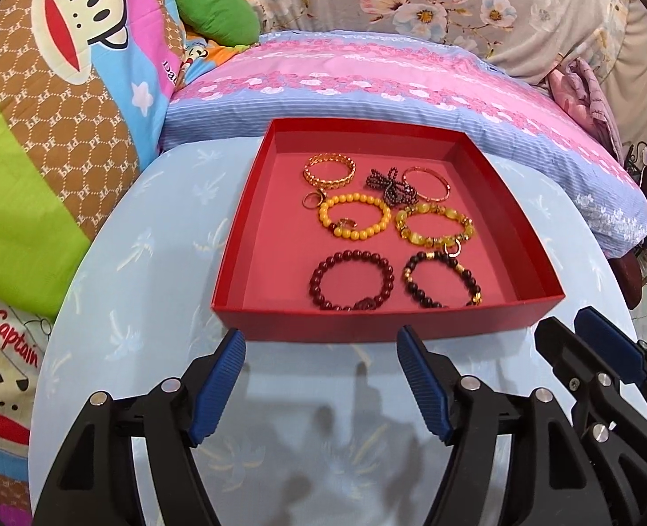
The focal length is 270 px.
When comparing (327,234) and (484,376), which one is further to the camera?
(327,234)

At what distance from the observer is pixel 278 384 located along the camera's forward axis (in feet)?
0.537

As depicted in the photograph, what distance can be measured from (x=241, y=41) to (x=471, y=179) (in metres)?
0.799

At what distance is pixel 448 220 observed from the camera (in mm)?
254

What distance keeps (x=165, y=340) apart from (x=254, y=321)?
89mm

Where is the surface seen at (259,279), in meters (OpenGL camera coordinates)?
(-0.050, -0.013, -0.209)

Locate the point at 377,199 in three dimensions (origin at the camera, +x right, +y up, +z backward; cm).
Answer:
(5.3, 6.2, -26.0)

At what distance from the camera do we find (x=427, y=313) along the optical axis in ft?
0.462

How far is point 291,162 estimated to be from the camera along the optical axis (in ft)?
1.004

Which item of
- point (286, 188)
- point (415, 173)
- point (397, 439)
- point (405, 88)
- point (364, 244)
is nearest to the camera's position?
point (397, 439)

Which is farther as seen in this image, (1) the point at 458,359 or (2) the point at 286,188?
(2) the point at 286,188

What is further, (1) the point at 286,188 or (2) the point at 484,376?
(1) the point at 286,188

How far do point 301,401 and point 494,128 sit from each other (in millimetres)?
475

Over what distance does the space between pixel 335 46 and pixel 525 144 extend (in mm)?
610

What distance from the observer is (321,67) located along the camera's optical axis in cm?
47.4

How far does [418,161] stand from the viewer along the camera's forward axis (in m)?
0.316

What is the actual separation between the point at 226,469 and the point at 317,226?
8.19 inches

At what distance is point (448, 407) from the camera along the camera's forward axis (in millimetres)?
67

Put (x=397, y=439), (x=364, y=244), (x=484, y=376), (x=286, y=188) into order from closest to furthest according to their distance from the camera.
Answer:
1. (x=397, y=439)
2. (x=484, y=376)
3. (x=364, y=244)
4. (x=286, y=188)

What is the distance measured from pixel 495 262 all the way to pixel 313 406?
201mm

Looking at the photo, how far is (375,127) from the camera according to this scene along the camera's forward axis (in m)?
0.290

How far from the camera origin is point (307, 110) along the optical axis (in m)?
0.365

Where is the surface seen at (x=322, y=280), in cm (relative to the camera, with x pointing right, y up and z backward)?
(-0.1, -1.3, -21.0)
